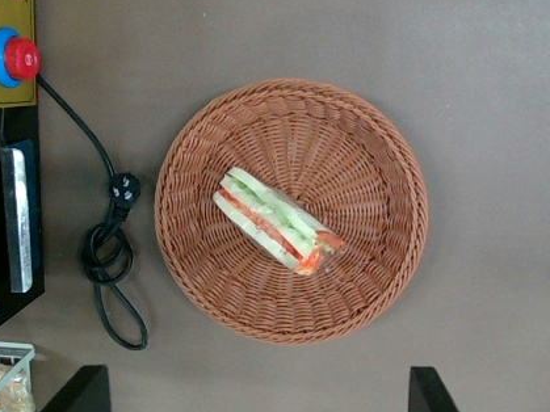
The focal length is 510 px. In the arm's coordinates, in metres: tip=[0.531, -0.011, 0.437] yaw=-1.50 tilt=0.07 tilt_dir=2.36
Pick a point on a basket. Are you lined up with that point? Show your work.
Basket: at (305, 137)
Spot straight below the gripper: (309, 177)
Offset right in the image ≈ -0.004 m
Offset up in the image ≈ 0.044 m
Image right, in the arm's axes = (cos(yaw), sin(yaw)) = (cos(-1.50), sin(-1.50)) = (0.071, -0.997)
Image up, in the arm's axes = (-sin(yaw), cos(yaw)) = (0.997, 0.071)
Move = offset right × image right + offset up × image up = -0.004 × (0.071, -0.997) + 0.044 × (0.997, 0.071) = (0.044, 0.007) m
Target = tip + move = (0.531, -0.011) + (0.044, 0.007) = (0.575, -0.004) m
Distance to move = √(0.044² + 0.007²) = 0.045 m
Lined up (within 0.02 m)? 0.045 ≥ 0.02, so no
